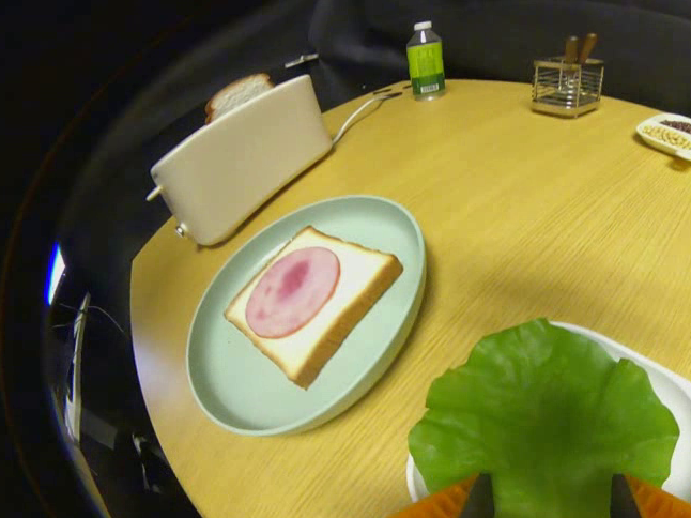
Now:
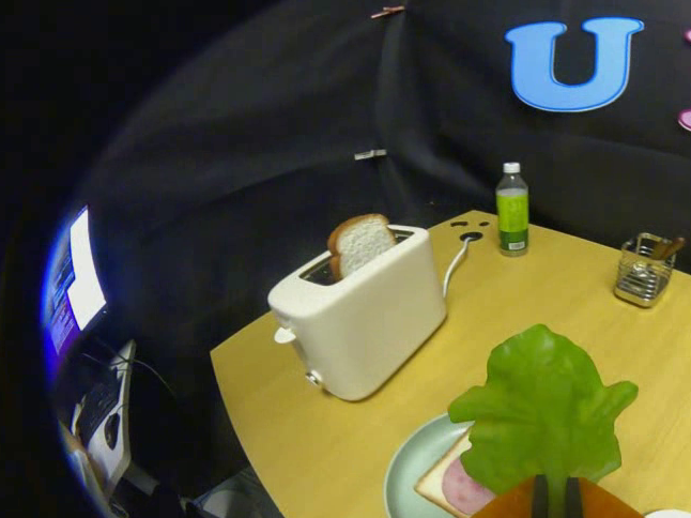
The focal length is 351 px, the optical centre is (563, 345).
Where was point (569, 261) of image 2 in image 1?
[488, 98]
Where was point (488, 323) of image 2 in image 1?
[377, 152]
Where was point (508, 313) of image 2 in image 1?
[403, 140]
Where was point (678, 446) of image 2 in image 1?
[593, 243]
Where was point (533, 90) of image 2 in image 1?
out of view
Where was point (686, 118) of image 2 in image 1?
out of view
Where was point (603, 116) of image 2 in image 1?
out of view
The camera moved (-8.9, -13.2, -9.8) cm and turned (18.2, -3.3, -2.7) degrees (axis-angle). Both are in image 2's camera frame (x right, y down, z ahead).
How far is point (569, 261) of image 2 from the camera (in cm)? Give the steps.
Same point in image 1: (488, 98)
Lens distortion: too large to triangulate
Estimated depth ≈ 66.8 cm
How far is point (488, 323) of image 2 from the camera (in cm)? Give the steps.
Same point in image 1: (377, 152)
Lens distortion: too large to triangulate
Estimated depth ≈ 51.3 cm
